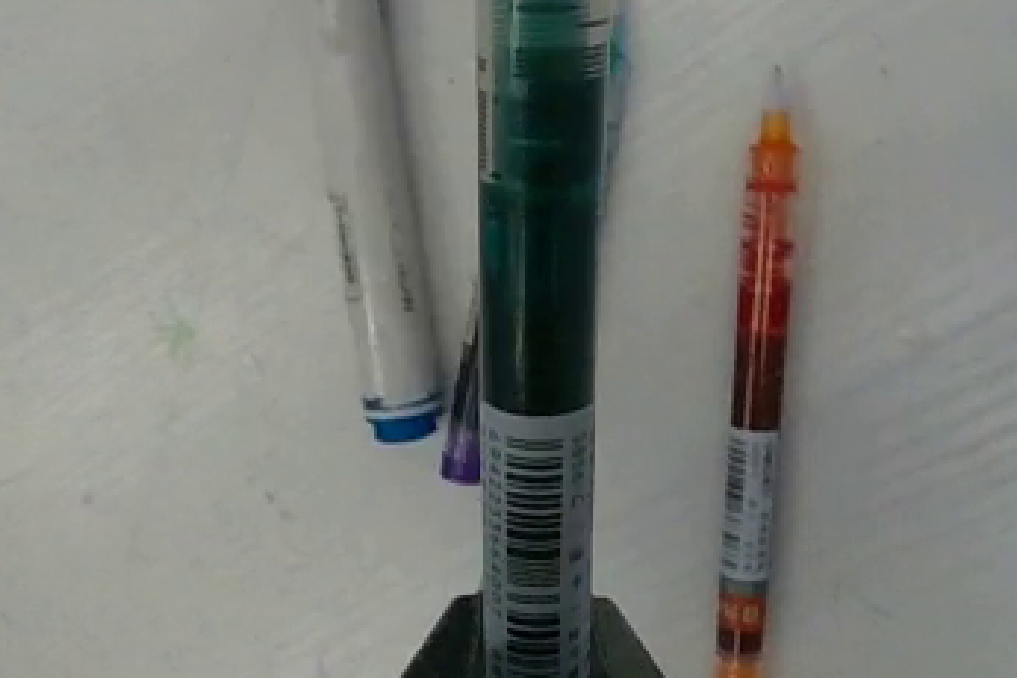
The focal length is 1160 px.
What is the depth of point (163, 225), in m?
0.24
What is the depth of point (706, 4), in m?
0.21
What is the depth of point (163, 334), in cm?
24.6
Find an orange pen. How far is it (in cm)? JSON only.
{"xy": [759, 408], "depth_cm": 21.5}
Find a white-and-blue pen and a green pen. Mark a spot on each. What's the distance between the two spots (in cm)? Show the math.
White-and-blue pen: at (340, 84), depth ≈ 21.2 cm
Green pen: at (540, 228), depth ≈ 8.5 cm
Difference in the image plane ≈ 6.1 cm
Depth difference = 21.2 − 8.5 = 12.7 cm
Total distance = √(difference in the image plane² + depth difference²) = √(6.1² + 12.7²) = 14.1 cm
